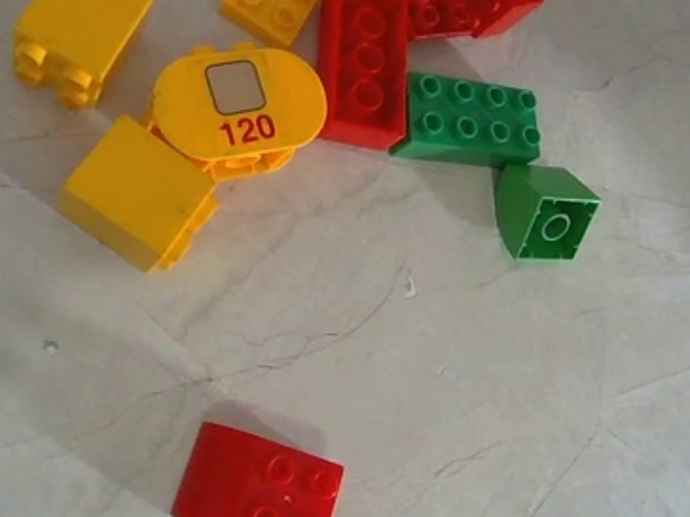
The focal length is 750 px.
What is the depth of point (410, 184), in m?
0.31
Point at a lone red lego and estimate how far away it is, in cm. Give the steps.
Position in the image: (258, 491)
Edges: (186, 468), (333, 514)
Size in pixels = √((333 − 186)² + (514 − 468)²) = 154 px
Real size ≈ 5.1 cm
Distance = focal length × real size / size in pixels = 750 × 5.1 / 154 = 24.8 cm
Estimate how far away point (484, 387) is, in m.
0.30
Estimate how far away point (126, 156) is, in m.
0.24
